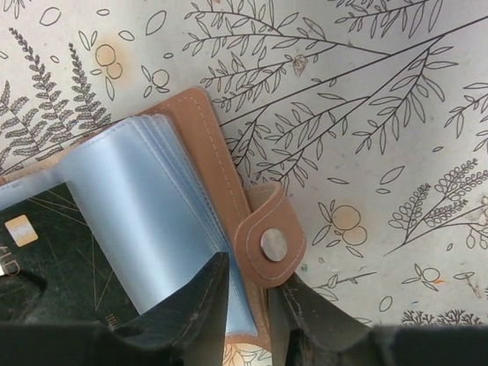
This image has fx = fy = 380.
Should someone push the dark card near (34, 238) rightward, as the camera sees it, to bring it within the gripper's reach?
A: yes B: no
A
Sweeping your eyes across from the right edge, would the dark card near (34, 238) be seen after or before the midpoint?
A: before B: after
B
